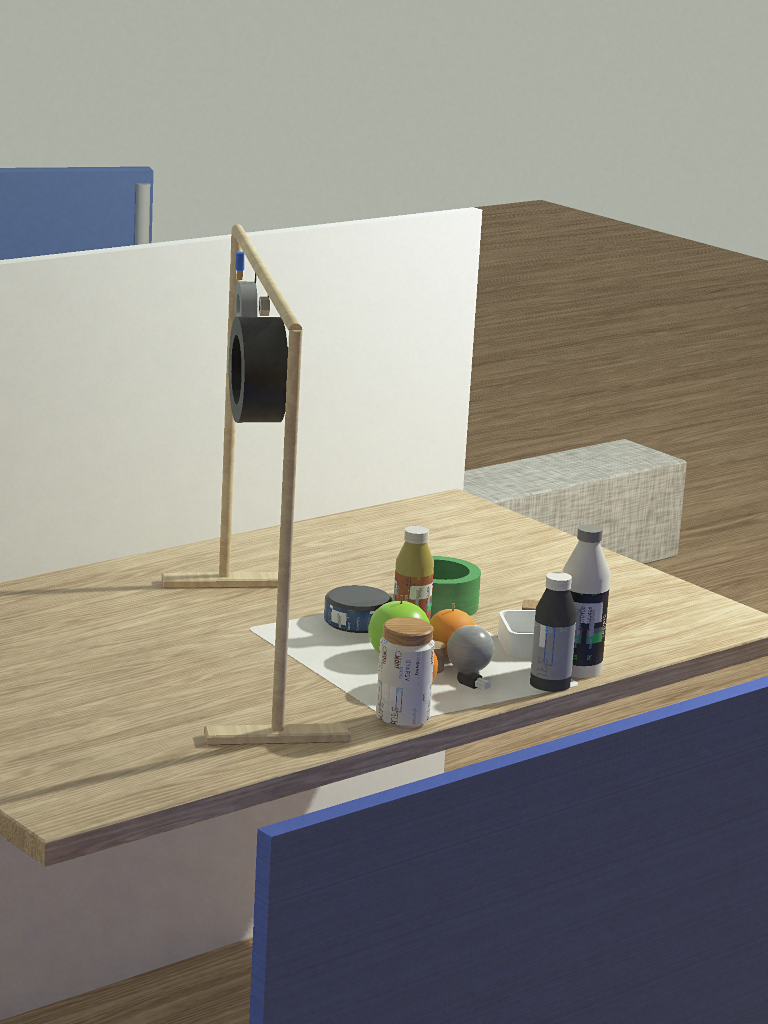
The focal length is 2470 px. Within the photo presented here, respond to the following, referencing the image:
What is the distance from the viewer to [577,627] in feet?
9.67

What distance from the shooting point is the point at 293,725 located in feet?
9.03

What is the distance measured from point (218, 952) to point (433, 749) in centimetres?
92.1

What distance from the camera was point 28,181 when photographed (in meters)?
4.72

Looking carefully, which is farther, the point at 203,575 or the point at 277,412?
the point at 203,575

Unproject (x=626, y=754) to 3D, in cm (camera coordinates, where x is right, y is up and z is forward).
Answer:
(23.8, -23.8, 242.5)

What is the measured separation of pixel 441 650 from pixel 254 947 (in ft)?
2.65

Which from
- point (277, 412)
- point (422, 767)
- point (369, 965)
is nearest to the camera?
point (369, 965)

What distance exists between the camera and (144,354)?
10.558 feet

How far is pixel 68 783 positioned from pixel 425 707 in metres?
0.43

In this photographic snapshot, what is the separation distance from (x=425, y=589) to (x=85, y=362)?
53.1 cm

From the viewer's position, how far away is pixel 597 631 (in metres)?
2.95

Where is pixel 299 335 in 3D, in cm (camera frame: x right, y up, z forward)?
(-8.9, 18.5, 259.5)

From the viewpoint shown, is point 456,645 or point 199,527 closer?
point 456,645

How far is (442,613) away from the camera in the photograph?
299.8 cm

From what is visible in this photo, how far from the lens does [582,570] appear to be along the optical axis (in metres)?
2.93

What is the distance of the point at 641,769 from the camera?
8.028 ft
